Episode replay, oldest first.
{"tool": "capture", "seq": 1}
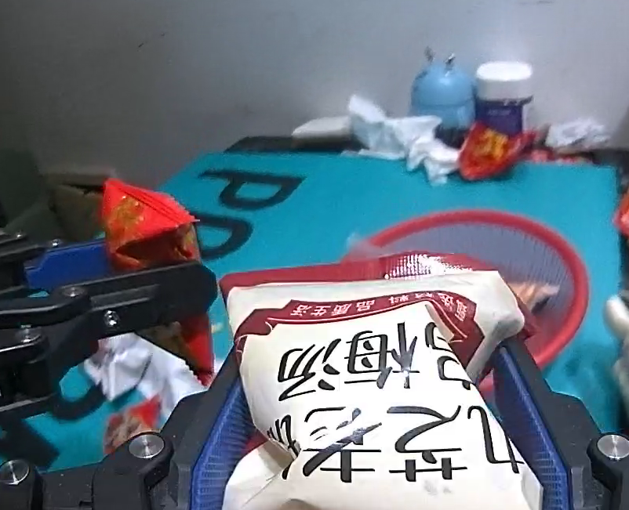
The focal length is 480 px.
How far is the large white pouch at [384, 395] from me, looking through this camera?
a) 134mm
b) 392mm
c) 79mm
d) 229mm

c

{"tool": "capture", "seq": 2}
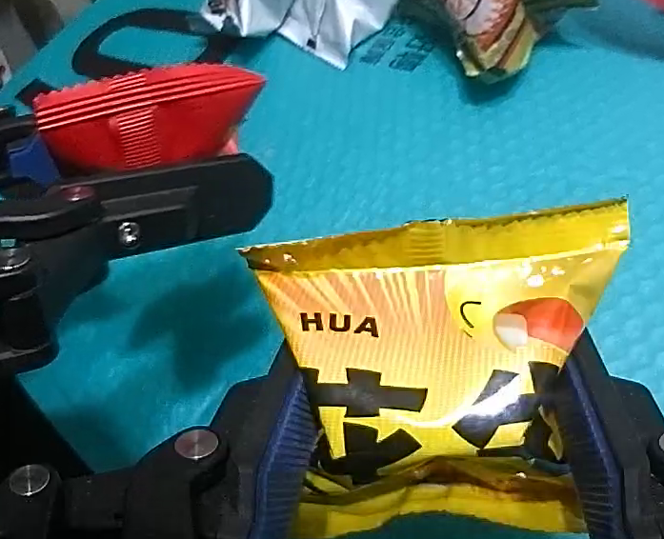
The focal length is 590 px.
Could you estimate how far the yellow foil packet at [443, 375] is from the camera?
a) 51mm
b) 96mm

b

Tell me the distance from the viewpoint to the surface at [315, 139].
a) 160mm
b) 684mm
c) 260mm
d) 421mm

c

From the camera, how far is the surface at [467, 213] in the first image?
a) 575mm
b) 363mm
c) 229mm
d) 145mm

b

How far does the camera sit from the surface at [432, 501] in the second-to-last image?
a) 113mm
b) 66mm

b

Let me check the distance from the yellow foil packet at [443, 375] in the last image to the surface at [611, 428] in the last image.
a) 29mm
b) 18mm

a

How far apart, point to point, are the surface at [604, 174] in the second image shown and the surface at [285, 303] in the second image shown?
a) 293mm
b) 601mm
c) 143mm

c

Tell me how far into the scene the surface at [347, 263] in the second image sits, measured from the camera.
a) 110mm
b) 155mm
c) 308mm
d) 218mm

a

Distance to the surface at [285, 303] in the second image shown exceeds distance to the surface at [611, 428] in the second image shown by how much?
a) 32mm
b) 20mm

a

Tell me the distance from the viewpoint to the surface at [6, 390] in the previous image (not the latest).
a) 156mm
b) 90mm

b

